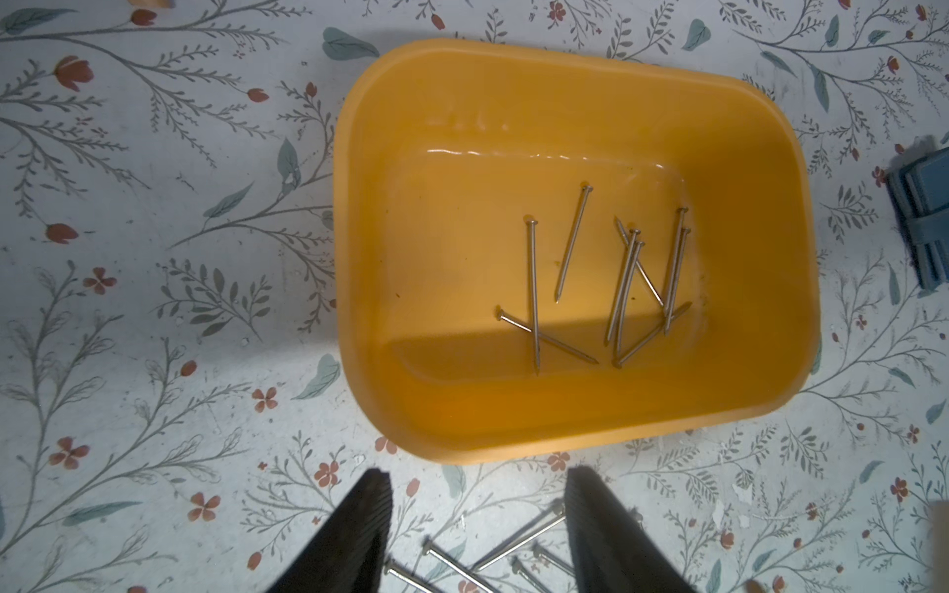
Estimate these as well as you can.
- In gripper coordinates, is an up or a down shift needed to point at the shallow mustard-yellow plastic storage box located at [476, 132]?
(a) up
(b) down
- (a)
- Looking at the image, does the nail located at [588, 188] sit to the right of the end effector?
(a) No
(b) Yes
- (b)
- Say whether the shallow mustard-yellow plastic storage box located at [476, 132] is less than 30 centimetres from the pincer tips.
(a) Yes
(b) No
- (a)
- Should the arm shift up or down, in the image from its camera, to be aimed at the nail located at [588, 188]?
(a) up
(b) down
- (a)
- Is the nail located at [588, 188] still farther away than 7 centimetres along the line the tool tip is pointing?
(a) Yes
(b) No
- (a)
